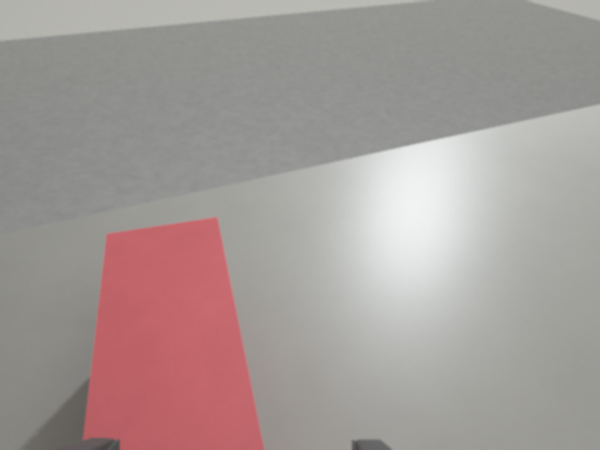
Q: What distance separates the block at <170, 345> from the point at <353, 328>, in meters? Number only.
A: 0.143
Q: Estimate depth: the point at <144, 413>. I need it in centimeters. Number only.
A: 18.5
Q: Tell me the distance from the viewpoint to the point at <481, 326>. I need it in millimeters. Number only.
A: 318
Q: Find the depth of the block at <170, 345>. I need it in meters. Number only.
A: 0.211
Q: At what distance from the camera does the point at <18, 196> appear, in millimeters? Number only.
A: 2064
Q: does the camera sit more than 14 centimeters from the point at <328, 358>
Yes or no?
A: Yes.
